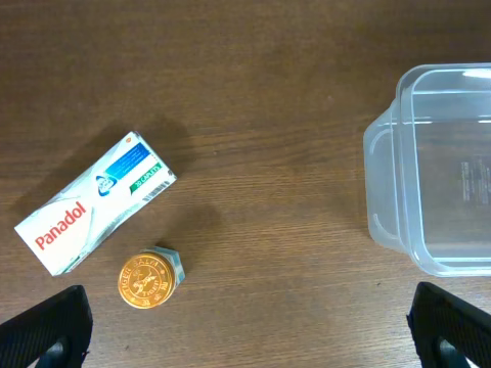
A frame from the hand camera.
[request] Tell me which way, left or right, the TCP should go for the container at x=472, y=142.
[reply] Right
[request] Tell me which way, left or right, the TCP should go for the small gold-lidded jar.
[reply] Left
[request] Tell me which way, left or right, the TCP should go for the white Panadol box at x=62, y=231.
[reply] Left
[request] Project the fingertip-to-container at x=472, y=142 vector onto the approach axis: how long is it, in inches?
[reply] 8.8 inches
